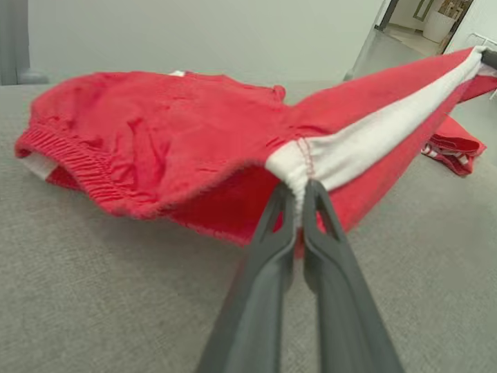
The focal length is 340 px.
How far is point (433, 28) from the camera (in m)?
4.71
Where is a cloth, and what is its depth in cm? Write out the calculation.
Position in the image: (452, 147)
Opposite edges: (444, 163), (465, 129)
Span in pixels = √((465 - 444)² + (163 - 129)²) = 40 px
Actual span ≈ 5.1 cm
Distance = focal length × actual span / span in pixels = 340 × 5.1 / 40 = 43.3 cm
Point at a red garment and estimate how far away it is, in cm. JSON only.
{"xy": [179, 147], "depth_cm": 19.6}
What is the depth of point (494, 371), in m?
0.21
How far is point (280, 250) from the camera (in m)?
0.08
